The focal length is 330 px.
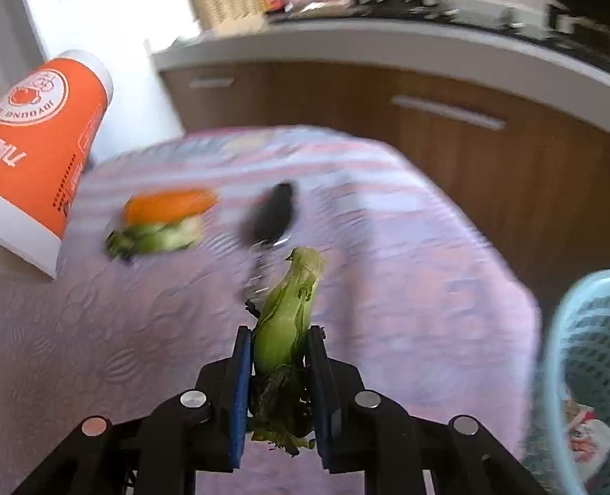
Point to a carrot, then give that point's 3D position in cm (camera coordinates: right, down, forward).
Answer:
(168,203), at (-11.2, -3.8, 25.2)

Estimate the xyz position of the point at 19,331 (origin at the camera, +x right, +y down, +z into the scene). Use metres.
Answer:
(-0.263, 0.076, 0.206)

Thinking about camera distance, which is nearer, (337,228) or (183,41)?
(337,228)

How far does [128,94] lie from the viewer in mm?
644

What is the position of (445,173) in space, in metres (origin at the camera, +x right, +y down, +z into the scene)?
(0.192, -0.101, 0.408)

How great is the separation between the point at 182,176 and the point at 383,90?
27.4 cm

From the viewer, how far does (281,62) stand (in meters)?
0.454

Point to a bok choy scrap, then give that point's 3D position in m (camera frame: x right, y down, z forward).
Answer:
[287,324], at (-0.006, 0.027, 0.114)

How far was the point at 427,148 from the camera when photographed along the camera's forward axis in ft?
1.320

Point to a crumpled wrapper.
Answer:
(588, 424)

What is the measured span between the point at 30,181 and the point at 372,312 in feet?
0.618

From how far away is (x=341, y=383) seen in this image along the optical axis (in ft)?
0.278

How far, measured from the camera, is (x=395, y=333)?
177 millimetres

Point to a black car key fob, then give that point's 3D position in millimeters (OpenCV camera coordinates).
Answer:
(271, 218), at (-25, -22, 247)

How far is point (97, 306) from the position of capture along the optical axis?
0.219m

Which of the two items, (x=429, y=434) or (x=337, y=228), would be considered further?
(x=337, y=228)

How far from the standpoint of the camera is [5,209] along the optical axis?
0.083m

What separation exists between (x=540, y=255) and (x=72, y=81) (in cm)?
51.6

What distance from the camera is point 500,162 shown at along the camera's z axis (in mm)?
337

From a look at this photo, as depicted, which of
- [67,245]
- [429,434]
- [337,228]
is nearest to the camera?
[429,434]

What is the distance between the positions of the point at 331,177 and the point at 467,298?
0.510 ft
